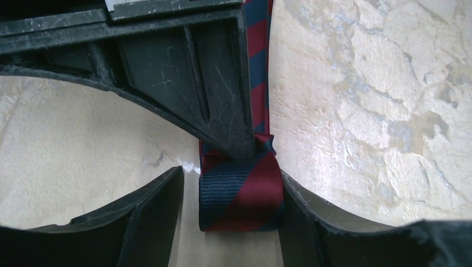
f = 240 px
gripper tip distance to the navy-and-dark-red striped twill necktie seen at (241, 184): 4 cm
